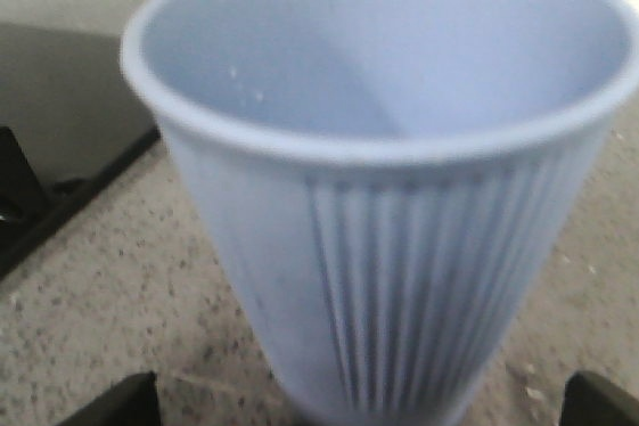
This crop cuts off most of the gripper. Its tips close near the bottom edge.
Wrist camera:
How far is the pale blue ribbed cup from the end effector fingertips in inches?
2.7in
